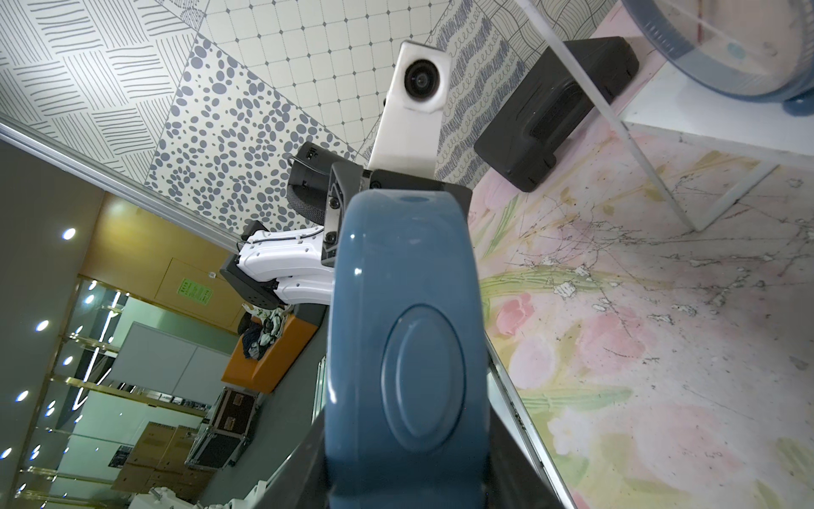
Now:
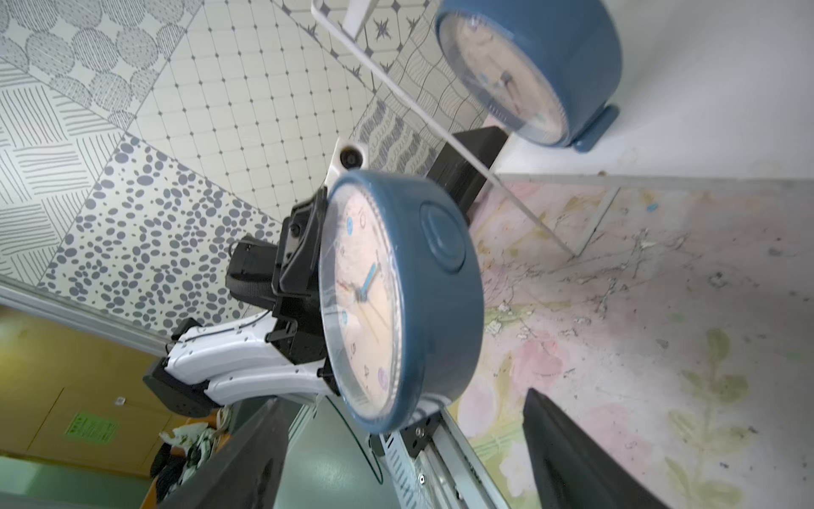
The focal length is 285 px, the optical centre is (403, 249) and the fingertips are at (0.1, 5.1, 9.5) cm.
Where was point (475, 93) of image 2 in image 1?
[627, 2]
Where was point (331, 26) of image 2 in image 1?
out of view
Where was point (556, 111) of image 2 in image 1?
[785, 48]
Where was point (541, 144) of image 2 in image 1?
[723, 92]
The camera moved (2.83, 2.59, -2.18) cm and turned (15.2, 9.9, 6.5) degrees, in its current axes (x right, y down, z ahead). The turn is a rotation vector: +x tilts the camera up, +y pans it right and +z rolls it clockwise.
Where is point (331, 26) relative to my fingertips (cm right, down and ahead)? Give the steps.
Same point in image 1: out of view, so can't triangulate
Estimated depth: about 21.0 cm
Right of the camera: about -5.3 cm
Down from the camera: about -15.3 cm
Offset = (right, down, depth) - fingertips = (-5.3, -15.3, 21.0) - (0.1, 5.1, 9.5) = (-5.4, -20.4, 11.5) cm
Between the fingers? no
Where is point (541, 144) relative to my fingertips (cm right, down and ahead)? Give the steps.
Same point in image 1: (723, 92)
Lens distortion: small
Corrected for the turn = (723, 92) rotated by (-15.2, -9.9, -6.5) degrees = (595, 170)
Disparity in x = 595 - 541 = 54 px
Pixels from centre = 595 - 403 = 192 px
Depth = (focal length * move right - pixels from centre * move ahead) / disparity = (285 * 2.83 - 192 * (-2.18)) / 54 = (806.55 - (-418.56)) / 54 = 1225.11 / 54 = 22.7 cm
Right of the camera: about 11.1 cm
Down from the camera: about -7.8 cm
Offset = (right, down, depth) - fingertips = (11.1, -7.8, 22.7) - (0.1, 5.1, 9.5) = (11.0, -12.9, 13.2) cm
Between the fingers? no
